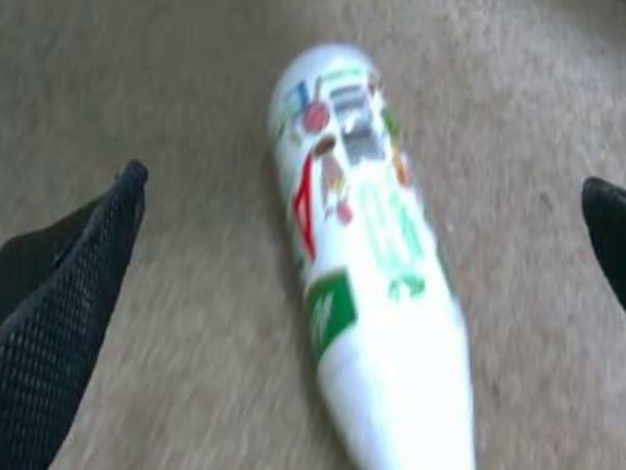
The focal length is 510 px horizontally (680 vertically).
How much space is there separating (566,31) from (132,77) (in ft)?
0.97

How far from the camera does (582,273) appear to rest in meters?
0.25

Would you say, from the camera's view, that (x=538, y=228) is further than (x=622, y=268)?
Yes

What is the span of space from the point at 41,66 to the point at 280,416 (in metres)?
0.14

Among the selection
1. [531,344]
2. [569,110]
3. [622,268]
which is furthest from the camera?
[569,110]

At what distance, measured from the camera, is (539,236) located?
25.6cm

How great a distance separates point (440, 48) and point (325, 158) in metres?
0.15

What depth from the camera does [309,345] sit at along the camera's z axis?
0.642 feet

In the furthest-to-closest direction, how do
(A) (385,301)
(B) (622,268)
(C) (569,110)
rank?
(C) (569,110)
(A) (385,301)
(B) (622,268)

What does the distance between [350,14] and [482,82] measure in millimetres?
84

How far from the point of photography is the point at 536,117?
29.6 centimetres

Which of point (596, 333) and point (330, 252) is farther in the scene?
point (596, 333)

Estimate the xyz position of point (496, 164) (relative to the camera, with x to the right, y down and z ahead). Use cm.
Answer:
(9.8, -2.8, 26.8)

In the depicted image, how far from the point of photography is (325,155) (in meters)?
0.18

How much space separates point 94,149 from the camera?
0.20 metres

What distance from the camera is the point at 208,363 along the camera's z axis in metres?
0.18

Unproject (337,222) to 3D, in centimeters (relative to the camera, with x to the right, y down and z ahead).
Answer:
(0.8, -0.3, 17.6)

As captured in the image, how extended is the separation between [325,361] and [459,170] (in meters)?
0.13

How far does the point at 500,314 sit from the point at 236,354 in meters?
0.12

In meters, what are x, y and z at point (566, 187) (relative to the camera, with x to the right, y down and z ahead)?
(0.141, -0.020, 0.278)

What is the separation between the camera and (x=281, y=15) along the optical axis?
0.27m

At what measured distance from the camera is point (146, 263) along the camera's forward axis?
0.19m
